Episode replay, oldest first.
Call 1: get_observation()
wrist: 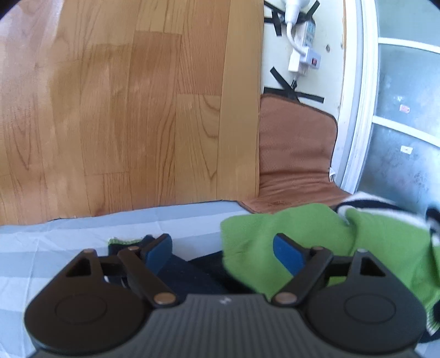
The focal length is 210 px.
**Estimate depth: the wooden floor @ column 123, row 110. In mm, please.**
About 312 millimetres.

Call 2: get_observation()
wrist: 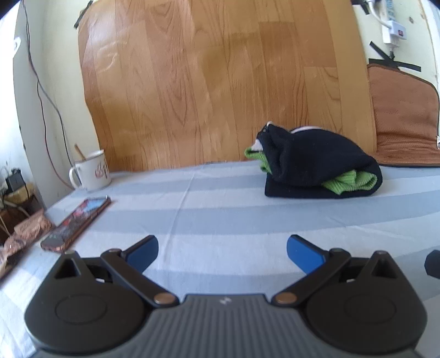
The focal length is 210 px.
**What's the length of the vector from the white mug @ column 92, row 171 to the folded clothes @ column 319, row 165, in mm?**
About 480 millimetres.

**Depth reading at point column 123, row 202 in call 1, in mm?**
About 370 millimetres.

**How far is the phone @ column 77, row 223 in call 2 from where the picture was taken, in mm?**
About 284 millimetres.

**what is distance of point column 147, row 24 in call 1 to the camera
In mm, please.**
About 256 millimetres.

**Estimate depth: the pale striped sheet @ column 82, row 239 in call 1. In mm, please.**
About 259 millimetres.

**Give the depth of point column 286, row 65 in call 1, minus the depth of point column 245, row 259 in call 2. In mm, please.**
222 millimetres.

